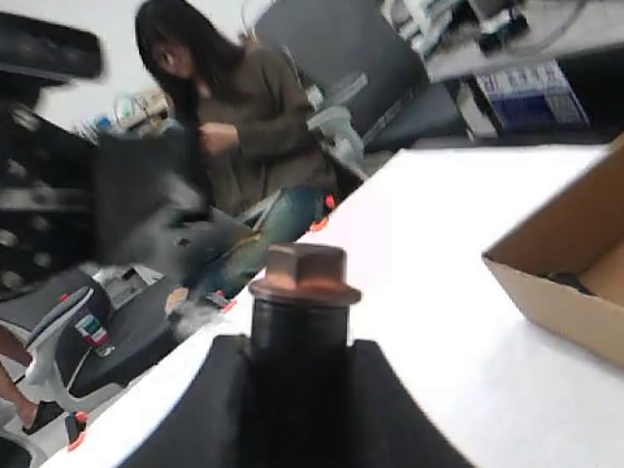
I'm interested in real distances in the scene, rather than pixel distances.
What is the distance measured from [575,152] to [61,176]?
14.61 inches

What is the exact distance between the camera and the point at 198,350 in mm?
623

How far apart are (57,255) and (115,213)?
2.4cm

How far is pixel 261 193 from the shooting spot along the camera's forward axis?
1443mm

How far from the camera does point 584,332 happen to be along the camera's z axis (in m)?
0.30

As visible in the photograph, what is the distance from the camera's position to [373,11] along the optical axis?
2.30 metres

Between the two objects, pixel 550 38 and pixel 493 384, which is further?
pixel 550 38

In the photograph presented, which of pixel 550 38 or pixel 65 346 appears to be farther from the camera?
pixel 65 346

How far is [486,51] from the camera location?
657 millimetres

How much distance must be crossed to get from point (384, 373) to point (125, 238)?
14.5cm

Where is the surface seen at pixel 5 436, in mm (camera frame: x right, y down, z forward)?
(-838, 553, 1743)

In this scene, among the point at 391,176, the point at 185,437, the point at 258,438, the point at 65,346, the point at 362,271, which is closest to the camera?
the point at 185,437

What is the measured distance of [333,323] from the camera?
0.368 feet

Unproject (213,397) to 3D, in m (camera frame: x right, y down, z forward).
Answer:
(-0.015, 0.025, 0.098)

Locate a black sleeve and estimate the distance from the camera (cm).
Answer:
(295,397), 11.0 cm

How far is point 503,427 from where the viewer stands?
305 millimetres

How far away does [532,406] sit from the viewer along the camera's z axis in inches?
11.99

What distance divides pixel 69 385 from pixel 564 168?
74.36 inches
